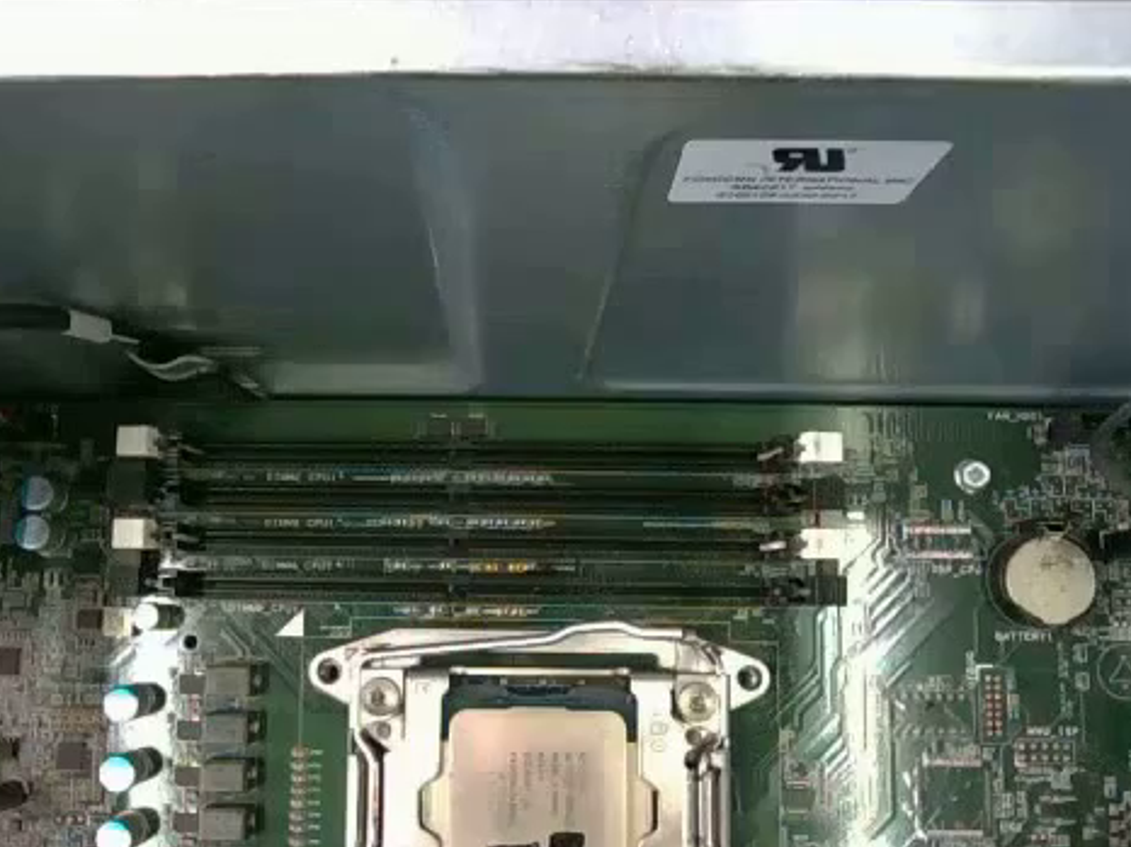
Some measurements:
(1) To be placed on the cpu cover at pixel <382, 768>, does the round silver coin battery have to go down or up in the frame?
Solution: down
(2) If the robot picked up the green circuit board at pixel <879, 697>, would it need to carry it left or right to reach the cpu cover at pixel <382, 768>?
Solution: left
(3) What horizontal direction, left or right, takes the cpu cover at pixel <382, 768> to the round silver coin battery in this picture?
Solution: right
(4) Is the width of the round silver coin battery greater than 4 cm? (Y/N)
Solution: N
